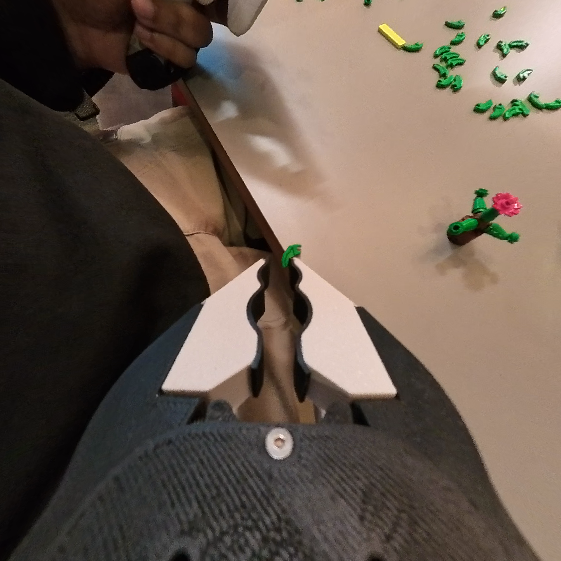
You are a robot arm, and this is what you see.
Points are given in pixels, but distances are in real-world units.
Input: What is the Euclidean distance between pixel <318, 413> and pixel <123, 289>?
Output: 123 millimeters
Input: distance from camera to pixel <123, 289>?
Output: 115 millimeters
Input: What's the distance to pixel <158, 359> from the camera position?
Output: 72 millimeters
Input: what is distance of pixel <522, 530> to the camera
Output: 116 millimeters
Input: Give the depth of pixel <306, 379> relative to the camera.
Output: 73 millimeters
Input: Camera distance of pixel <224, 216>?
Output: 229 millimeters
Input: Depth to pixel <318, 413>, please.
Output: 134 millimeters
